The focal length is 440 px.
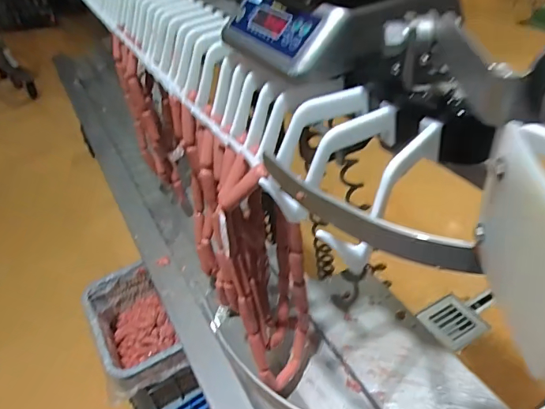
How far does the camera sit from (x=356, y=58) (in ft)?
1.822

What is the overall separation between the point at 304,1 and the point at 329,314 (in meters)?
0.689

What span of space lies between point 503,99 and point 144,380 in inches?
43.26

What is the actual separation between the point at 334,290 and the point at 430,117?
61.0cm

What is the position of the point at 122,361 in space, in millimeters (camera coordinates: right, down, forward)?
(-430, 450, 1261)

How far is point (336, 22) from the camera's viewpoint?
1.711 feet

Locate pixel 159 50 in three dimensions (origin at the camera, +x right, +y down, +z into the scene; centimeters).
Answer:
(-24.8, -34.0, 96.8)

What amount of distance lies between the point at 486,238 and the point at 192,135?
576mm

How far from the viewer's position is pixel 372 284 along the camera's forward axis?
3.402 feet

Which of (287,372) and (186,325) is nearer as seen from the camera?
(287,372)

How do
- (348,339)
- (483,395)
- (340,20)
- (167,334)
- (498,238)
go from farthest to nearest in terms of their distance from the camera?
(167,334), (348,339), (483,395), (340,20), (498,238)

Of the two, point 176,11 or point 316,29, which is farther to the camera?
point 176,11

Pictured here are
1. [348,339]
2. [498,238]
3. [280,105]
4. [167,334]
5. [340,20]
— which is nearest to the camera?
[498,238]

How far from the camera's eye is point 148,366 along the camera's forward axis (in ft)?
3.708

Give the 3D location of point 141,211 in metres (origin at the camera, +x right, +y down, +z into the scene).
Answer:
(-0.411, 0.021, 1.378)

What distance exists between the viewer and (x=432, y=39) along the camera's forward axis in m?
0.444

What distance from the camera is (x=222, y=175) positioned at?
0.654 metres

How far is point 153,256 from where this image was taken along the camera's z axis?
1.163 m

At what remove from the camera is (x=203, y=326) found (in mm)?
951

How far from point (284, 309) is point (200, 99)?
0.456 meters

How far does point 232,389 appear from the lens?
83.3 centimetres

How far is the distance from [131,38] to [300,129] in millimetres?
753

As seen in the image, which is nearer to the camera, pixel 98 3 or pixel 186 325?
pixel 186 325
